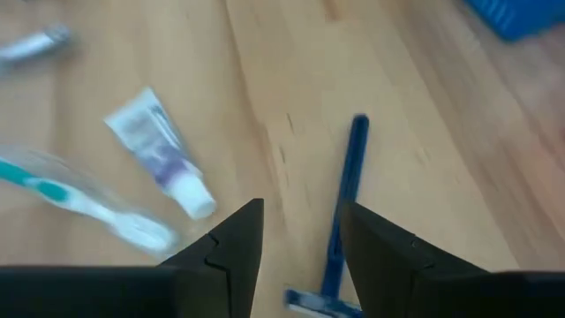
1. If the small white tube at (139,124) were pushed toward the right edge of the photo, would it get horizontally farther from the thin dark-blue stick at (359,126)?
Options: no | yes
no
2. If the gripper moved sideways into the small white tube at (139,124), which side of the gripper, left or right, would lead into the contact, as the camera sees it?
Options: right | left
left
